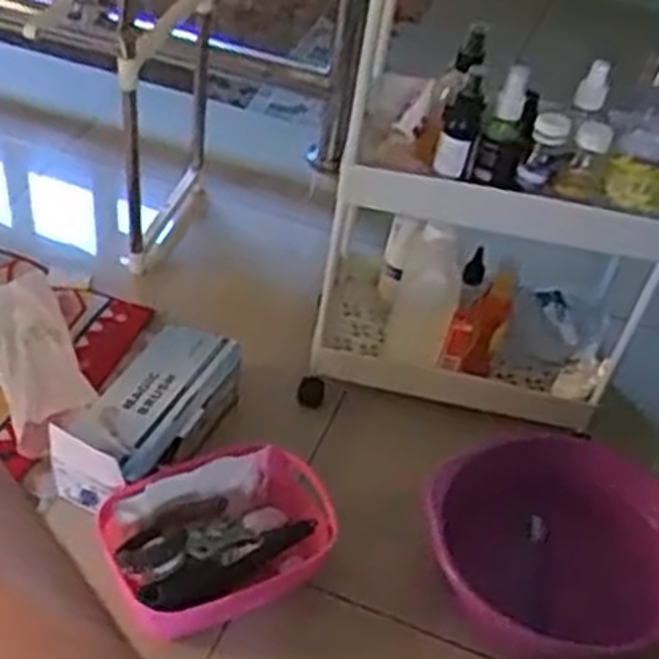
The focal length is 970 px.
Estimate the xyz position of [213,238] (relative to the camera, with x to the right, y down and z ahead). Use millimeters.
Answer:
(-200, -150, 1657)

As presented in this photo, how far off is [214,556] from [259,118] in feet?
3.176

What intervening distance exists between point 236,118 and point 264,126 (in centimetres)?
5.4

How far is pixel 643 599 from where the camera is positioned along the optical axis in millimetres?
1103

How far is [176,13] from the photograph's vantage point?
1.550m

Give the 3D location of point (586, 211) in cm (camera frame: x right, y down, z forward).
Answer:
(25.2, -11.3, 104.7)

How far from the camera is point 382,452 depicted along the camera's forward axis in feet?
4.079

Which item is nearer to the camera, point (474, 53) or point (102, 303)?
point (474, 53)

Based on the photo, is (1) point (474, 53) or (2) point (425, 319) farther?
(2) point (425, 319)

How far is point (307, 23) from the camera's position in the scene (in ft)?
8.653

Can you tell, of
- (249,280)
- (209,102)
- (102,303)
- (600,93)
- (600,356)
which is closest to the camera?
(600,93)

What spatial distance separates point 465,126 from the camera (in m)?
1.069

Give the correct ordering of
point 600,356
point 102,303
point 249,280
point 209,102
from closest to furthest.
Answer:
1. point 600,356
2. point 102,303
3. point 249,280
4. point 209,102

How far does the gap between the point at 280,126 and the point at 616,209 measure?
2.801 ft

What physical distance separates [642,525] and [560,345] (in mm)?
276

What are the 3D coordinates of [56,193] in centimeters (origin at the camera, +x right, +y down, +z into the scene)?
(-80.6, -39.6, 284.7)

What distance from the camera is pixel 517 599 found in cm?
116.2

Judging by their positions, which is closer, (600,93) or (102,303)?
(600,93)

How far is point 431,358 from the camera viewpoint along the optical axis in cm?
125.0

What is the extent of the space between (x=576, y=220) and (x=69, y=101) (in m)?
1.279

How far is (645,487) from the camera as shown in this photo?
1.105 metres

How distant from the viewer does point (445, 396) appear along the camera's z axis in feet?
4.168

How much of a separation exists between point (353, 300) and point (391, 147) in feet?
1.041
